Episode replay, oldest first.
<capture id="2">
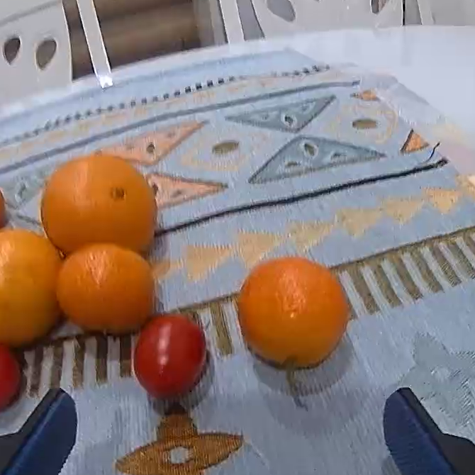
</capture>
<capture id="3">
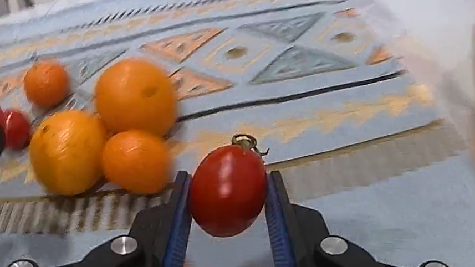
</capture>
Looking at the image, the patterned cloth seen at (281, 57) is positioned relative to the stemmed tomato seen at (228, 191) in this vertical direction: up.
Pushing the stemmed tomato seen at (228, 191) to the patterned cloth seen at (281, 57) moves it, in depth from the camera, farther
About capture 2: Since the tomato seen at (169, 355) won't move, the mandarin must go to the right in the image to meet it.
